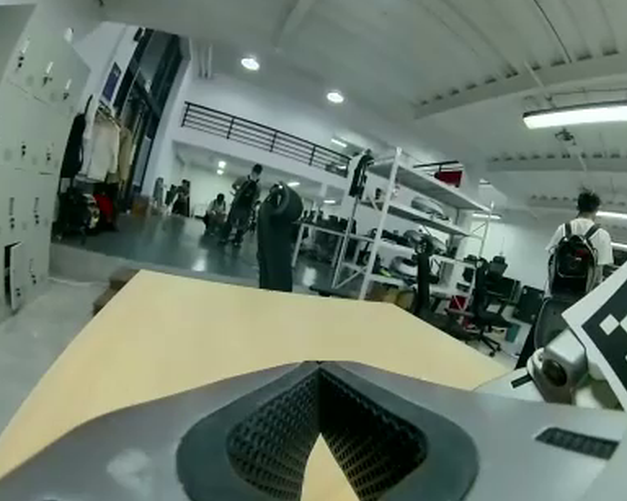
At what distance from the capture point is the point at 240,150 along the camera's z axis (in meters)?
4.775

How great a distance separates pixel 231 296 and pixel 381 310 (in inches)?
22.63

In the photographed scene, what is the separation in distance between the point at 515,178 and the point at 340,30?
3.842m

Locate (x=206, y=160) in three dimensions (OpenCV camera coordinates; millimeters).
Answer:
(-2416, -2021, 5132)

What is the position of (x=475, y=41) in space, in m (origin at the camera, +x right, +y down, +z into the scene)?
(1.321, -1.687, 1.409)

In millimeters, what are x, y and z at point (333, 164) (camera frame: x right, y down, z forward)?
(458, -1939, 5332)

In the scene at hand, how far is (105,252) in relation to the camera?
2.007 meters

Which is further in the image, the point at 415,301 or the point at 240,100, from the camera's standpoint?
the point at 240,100

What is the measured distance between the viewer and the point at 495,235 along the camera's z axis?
213.33 inches

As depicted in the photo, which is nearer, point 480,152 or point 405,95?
point 405,95

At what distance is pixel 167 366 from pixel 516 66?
288.1 cm

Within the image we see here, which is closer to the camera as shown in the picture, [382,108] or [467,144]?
[382,108]

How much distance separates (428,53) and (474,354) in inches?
96.38

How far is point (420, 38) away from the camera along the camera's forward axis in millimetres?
1608

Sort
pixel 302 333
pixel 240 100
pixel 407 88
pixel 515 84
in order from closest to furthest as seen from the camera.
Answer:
pixel 302 333 < pixel 515 84 < pixel 407 88 < pixel 240 100

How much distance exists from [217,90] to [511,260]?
7.717 m

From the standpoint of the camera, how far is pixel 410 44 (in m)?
1.725

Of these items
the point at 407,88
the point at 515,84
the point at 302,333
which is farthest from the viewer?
the point at 407,88

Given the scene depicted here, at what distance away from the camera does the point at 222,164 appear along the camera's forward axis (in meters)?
5.190

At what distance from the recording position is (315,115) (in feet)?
16.266

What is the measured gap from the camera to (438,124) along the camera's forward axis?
115.47 inches

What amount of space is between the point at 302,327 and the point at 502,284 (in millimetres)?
6480

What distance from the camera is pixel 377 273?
2563 mm
